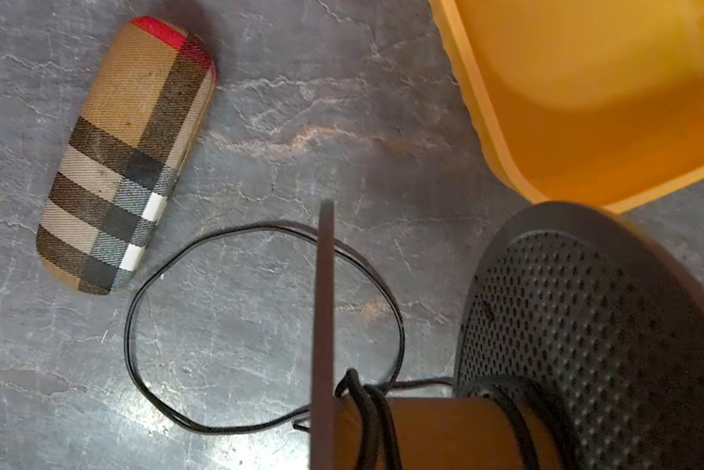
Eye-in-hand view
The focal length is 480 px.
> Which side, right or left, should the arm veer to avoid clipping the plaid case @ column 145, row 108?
Right.
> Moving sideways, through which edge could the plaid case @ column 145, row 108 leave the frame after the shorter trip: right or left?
Left.
